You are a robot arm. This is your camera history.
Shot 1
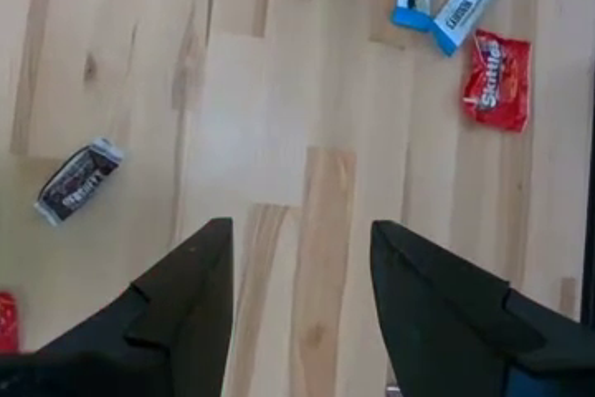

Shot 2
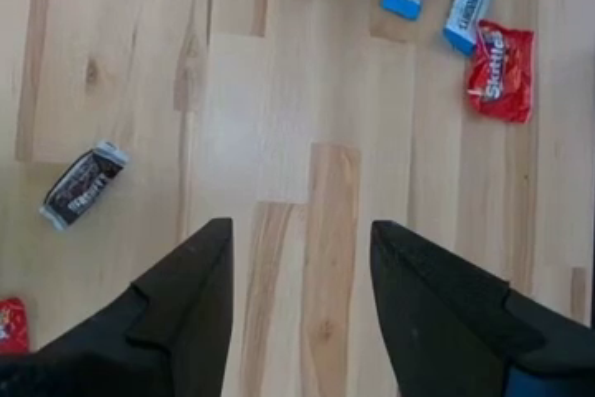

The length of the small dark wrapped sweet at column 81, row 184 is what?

0.068 meters.

